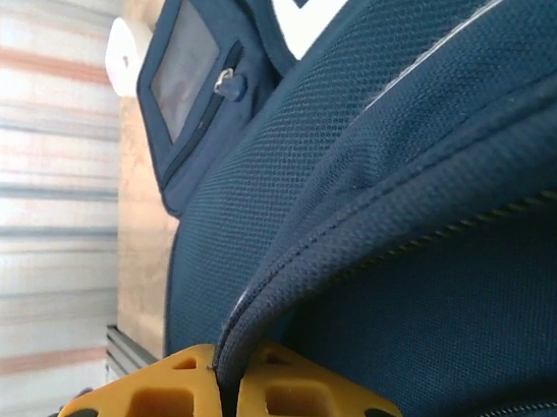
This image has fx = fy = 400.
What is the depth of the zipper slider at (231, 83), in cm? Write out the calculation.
Actual span ≈ 1.3 cm
Edge pixels: (226, 96), (236, 74)
Span in the image = √((236 − 226)² + (96 − 74)²) = 24 px
Depth = focal length × actual span ÷ span in the image = 400 × 1.3 ÷ 24 = 21.7 cm
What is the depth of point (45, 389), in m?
0.71
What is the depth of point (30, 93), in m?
0.68
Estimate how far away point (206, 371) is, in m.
0.08
